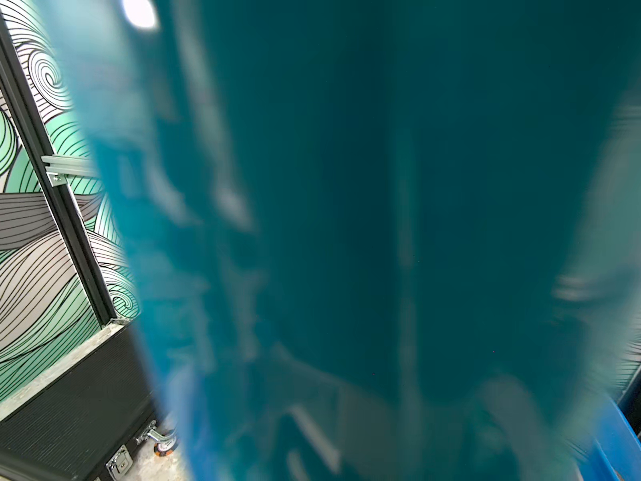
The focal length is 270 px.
- Find the depth of the surface at 638,360. (in meters)
- Close to 0.404m.
- Let me know the depth of the surface at 119,407. (in meters)
- Maybe 0.462m.
- how far is the surface at 360,413 from the surface at 157,443 in real life
(in meters)
- 0.558m
- Calculate the distance from the surface at 638,360 to the surface at 74,367. (in meters)
- Best guess: 0.979m.
- For this image, is the camera closer to the surface at 360,413 or not, when compared with the surface at 63,159? (yes/no)
- Yes
- How far away from the viewer does the surface at 74,367 sit, in meters?
- It's 0.531m away.
- quick check: the surface at 157,443 or the surface at 77,193 closer to cam?
- The surface at 157,443 is in front.
